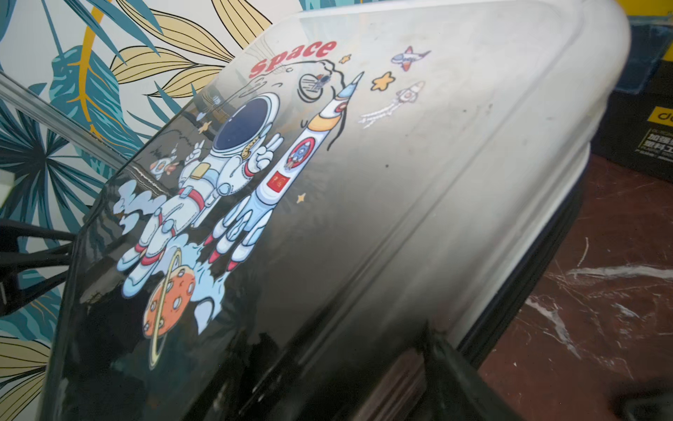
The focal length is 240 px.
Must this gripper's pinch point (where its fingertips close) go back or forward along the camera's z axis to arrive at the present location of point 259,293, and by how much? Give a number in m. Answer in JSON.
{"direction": "forward", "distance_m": 0.027}

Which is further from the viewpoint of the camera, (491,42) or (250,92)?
(250,92)

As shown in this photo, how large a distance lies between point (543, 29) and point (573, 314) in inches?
10.03

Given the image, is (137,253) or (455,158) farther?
(137,253)

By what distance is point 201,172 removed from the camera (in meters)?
0.192

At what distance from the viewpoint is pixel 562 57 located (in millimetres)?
96

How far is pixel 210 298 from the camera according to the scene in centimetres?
13.3

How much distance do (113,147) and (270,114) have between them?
0.755m

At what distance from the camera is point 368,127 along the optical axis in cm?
13.3

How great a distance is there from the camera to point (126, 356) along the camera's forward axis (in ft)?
0.462

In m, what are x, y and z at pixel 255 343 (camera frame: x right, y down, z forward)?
(-0.035, 0.059, 0.109)

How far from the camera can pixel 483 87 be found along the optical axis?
10.6 cm

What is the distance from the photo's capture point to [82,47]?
1.547ft

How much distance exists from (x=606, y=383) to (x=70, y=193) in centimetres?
100.5

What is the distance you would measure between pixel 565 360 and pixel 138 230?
391 millimetres

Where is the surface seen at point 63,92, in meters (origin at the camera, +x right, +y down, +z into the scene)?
(-0.625, -0.251, 0.549)

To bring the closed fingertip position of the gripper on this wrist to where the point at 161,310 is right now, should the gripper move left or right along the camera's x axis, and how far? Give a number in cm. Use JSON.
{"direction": "left", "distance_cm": 10.3}

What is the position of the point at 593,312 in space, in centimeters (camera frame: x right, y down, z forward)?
(25.2, 9.3, 22.5)

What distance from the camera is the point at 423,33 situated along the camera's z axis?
150 mm

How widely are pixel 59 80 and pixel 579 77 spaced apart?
0.858 m

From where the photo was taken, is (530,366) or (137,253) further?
(530,366)

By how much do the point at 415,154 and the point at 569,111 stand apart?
55 millimetres

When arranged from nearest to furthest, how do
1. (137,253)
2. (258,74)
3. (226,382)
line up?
(226,382)
(137,253)
(258,74)

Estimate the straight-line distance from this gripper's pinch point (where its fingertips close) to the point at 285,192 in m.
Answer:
0.080

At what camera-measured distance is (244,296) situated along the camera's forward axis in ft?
0.410

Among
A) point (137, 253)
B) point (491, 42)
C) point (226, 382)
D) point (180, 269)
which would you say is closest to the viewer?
point (226, 382)

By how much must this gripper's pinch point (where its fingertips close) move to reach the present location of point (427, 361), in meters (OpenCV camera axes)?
(0.036, 0.003, -0.007)
